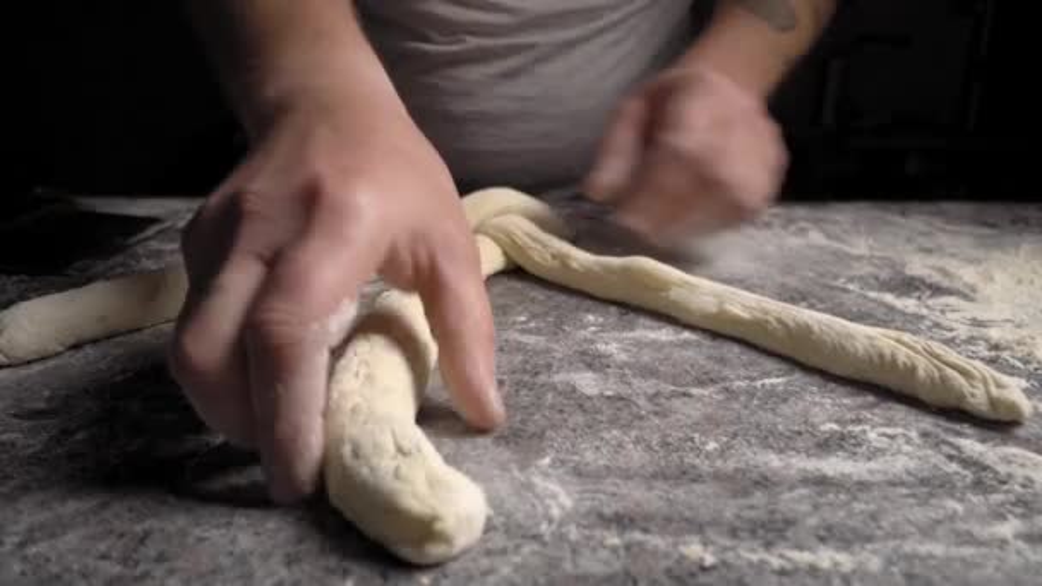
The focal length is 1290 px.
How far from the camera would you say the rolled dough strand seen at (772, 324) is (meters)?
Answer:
~0.570 metres
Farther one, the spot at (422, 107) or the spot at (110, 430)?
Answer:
the spot at (422, 107)
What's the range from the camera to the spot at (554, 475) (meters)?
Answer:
~0.476 metres
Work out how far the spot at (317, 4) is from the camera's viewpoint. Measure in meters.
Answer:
~0.538 metres
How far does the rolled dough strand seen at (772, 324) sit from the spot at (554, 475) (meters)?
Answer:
~0.146 metres
